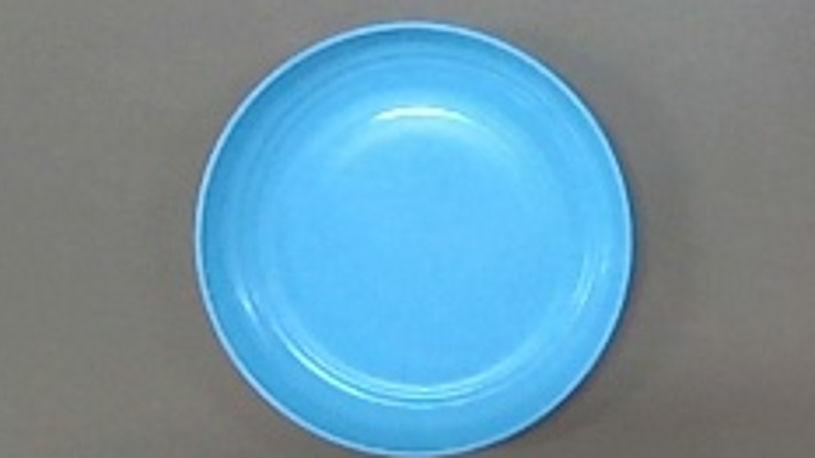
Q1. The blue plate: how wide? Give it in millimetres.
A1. About 200 millimeters across.

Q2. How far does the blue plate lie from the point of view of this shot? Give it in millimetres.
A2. About 630 millimeters.

